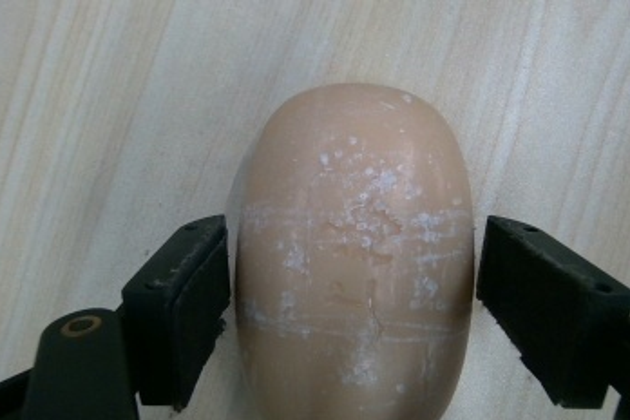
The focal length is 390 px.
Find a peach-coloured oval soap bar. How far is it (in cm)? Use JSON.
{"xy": [353, 263], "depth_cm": 7.6}
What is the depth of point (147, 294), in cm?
6.4
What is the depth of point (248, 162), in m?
0.115
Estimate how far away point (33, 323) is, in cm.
11.5
